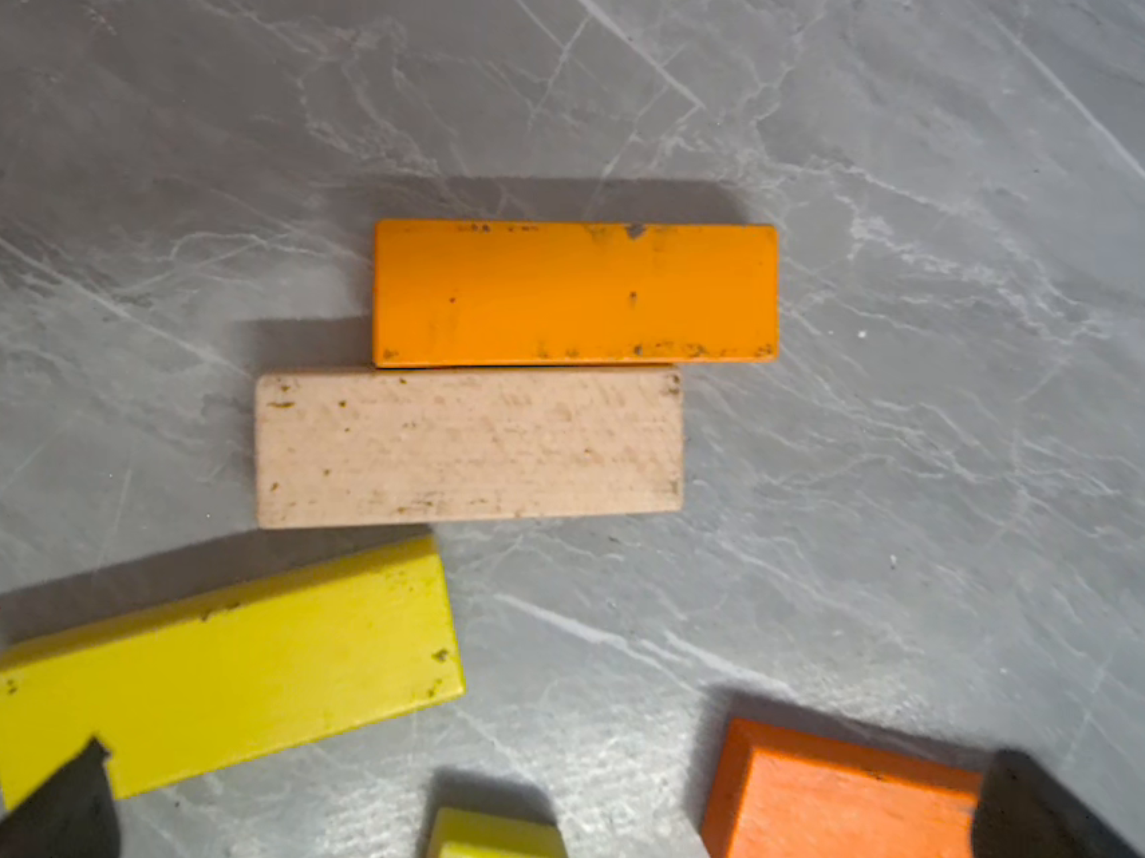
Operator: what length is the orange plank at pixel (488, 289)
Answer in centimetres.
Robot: Roughly 8.5 centimetres.
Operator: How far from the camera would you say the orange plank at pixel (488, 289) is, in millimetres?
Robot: 186 millimetres or so.
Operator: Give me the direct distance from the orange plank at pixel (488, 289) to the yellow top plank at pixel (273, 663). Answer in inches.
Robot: It's about 3.2 inches.
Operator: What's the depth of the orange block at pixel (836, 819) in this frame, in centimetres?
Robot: I'd say 20.1 centimetres.
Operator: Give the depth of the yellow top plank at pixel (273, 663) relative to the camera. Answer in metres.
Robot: Looks like 0.181 metres.
